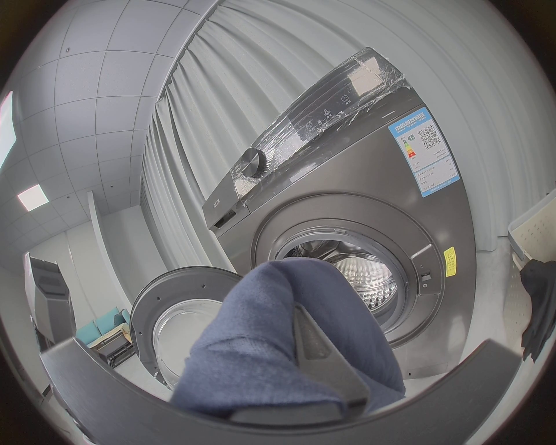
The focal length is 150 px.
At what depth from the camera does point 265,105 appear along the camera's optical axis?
0.770 meters

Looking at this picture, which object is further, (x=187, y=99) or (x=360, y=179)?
(x=187, y=99)

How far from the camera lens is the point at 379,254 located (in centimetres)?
22.3

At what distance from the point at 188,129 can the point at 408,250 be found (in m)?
1.679

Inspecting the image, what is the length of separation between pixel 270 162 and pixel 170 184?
5.054 feet

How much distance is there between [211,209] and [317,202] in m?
0.325

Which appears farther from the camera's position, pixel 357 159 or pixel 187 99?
pixel 187 99

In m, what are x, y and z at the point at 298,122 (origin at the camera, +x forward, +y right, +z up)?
(0.218, 0.033, 0.164)

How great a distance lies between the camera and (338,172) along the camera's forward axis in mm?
216

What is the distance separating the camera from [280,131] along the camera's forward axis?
0.243 metres

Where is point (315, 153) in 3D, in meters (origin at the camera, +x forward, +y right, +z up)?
(0.223, 0.058, 0.109)

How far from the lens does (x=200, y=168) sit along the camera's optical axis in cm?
118.1

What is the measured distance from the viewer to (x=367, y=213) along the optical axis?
0.719ft

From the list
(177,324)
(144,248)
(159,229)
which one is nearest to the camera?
(177,324)

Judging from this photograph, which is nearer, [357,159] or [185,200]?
[357,159]

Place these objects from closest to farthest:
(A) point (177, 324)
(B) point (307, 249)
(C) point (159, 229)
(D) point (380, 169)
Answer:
1. (D) point (380, 169)
2. (A) point (177, 324)
3. (B) point (307, 249)
4. (C) point (159, 229)

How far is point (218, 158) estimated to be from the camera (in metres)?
1.052

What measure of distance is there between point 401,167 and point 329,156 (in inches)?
4.18

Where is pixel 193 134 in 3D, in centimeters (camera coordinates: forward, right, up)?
(111.1, -76.3, 78.2)

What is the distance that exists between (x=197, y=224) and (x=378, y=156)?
1419 mm

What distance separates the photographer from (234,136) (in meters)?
0.899

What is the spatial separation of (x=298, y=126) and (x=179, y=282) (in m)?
0.435

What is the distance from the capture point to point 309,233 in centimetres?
28.8
